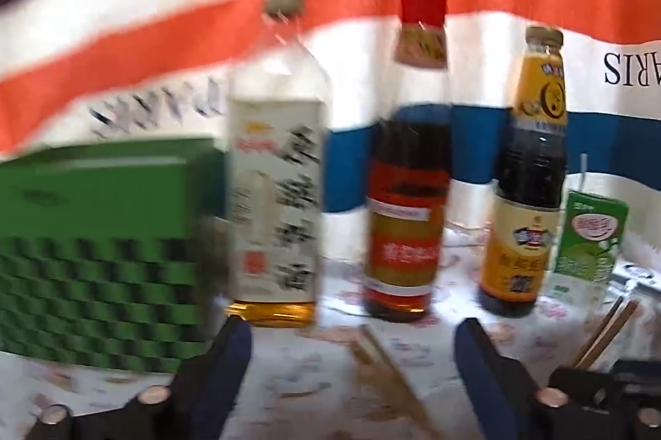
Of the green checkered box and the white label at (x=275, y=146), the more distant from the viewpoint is the white label.
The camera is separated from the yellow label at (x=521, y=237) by 11 in.
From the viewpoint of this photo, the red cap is 9 in away.
